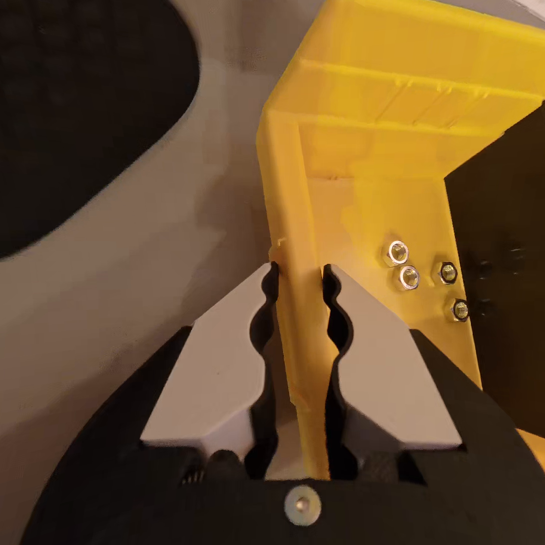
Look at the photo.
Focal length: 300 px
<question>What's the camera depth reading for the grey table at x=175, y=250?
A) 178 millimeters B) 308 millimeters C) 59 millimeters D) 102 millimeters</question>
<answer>A) 178 millimeters</answer>
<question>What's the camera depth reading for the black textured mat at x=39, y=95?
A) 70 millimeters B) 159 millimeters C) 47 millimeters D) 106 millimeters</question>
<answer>B) 159 millimeters</answer>
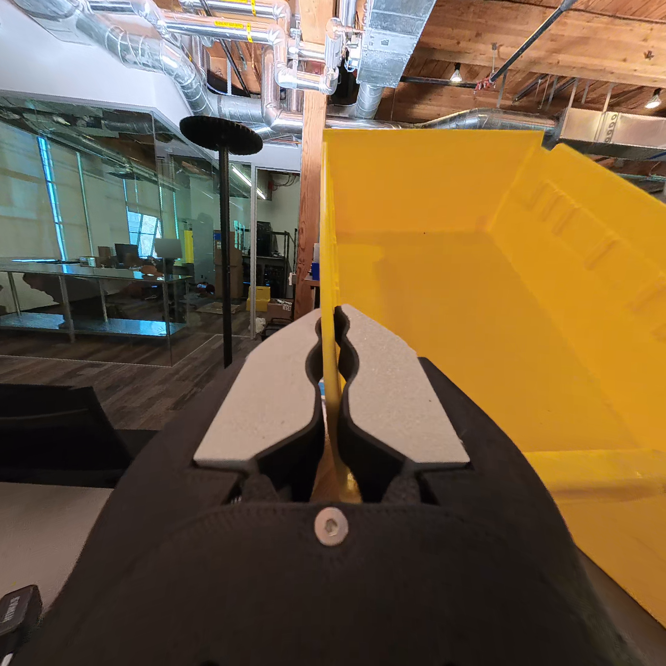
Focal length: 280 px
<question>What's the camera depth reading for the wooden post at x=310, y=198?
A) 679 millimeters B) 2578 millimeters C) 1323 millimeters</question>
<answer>B) 2578 millimeters</answer>
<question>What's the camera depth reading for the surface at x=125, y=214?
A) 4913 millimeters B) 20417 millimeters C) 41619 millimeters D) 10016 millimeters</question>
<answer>A) 4913 millimeters</answer>
